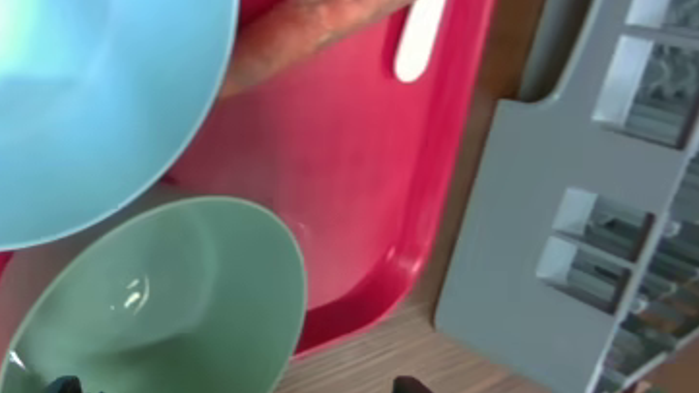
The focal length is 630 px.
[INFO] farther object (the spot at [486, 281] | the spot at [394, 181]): The spot at [486, 281].
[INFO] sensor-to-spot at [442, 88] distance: 13.1 in.
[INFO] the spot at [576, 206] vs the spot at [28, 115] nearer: The spot at [28, 115].
